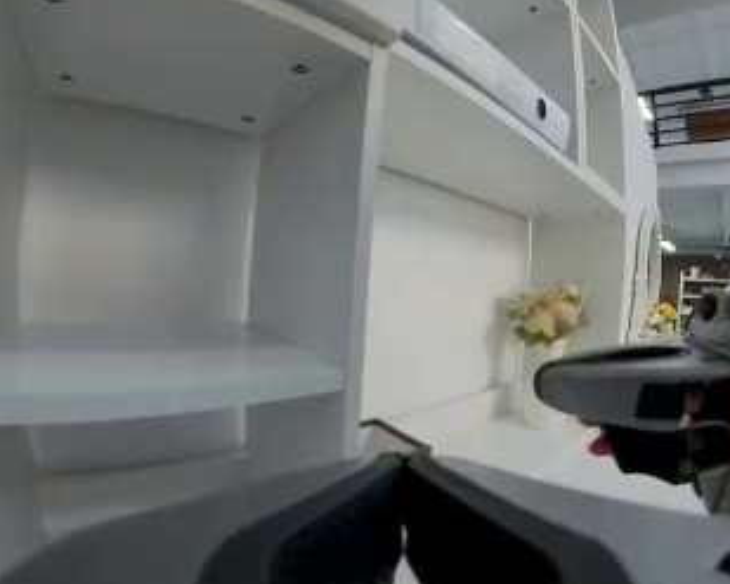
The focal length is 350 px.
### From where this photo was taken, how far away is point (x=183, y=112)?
347 mm

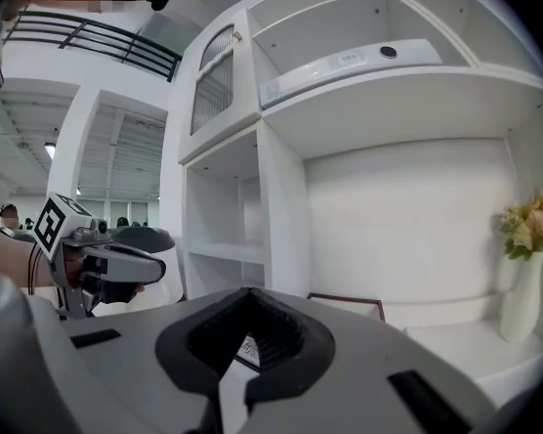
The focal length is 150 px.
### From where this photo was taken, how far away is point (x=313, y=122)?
259 mm

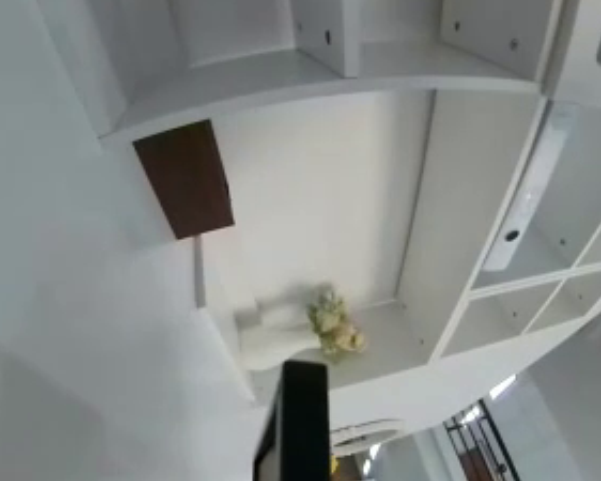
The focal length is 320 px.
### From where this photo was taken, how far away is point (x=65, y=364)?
160 mm

